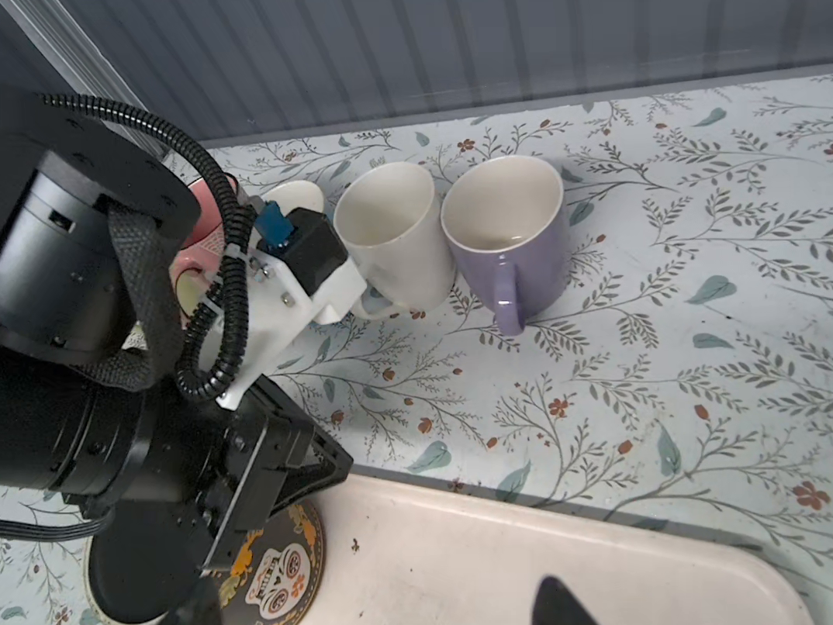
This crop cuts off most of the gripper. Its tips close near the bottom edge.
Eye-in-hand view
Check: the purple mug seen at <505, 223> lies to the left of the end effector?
no
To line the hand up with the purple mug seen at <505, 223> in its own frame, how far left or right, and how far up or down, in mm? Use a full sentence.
Aligning the claw with the purple mug seen at <505, 223> in the tool frame takes 113 millimeters right and 52 millimeters down.
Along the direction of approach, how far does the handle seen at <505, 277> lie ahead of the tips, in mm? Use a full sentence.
The forward offset of the handle seen at <505, 277> from the gripper's fingertips along the approach axis is 257 millimeters.
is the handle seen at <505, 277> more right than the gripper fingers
yes
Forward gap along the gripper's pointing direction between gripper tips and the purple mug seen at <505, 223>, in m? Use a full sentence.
Depth-wise, along the approach, the purple mug seen at <505, 223> lies in front of the fingers by 0.360 meters.
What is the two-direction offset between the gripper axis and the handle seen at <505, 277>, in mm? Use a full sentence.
The alignment correction needed for the handle seen at <505, 277> in the gripper's own frame is 89 millimeters right and 53 millimeters down.
